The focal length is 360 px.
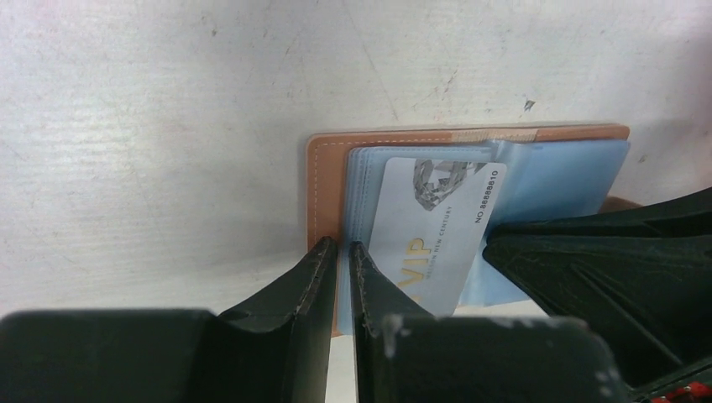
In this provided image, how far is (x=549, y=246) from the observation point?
15.3cm

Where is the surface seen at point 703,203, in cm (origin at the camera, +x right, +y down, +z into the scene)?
(14.1, -0.1, 14.5)

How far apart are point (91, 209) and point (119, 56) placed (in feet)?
0.172

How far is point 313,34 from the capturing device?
4.58 inches

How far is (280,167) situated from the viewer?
5.32 inches

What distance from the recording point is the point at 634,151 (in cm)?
19.2

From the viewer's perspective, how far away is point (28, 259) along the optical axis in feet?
0.404

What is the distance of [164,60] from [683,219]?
7.80 inches

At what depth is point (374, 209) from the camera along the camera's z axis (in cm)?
14.9

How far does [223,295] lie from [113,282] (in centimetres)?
4.1

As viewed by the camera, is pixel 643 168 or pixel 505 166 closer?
pixel 505 166

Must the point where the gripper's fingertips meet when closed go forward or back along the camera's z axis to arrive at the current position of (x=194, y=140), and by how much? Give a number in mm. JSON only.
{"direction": "back", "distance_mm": 28}

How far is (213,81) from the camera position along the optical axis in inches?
4.48

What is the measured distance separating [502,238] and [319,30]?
0.387 feet

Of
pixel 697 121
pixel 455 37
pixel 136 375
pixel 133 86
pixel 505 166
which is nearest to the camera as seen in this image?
pixel 136 375

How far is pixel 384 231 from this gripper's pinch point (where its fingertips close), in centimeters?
1.9

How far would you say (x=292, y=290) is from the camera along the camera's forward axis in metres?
0.090

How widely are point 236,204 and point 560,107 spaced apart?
14.6 cm

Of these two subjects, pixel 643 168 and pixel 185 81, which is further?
pixel 643 168

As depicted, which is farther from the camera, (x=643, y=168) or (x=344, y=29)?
(x=643, y=168)

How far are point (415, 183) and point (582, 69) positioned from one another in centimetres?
9.0

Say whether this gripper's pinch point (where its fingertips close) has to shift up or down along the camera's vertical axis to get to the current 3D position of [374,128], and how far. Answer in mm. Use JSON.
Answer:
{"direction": "up", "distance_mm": 47}

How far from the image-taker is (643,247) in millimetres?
136

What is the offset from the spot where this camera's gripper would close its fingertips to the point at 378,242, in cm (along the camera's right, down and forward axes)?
(1.5, -0.1, 0.6)

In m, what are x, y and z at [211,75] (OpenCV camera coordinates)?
(-0.045, -0.041, 0.113)

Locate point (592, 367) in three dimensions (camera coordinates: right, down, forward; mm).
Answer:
(20, 13, 30)

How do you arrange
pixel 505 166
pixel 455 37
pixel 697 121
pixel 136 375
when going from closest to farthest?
1. pixel 136 375
2. pixel 455 37
3. pixel 505 166
4. pixel 697 121
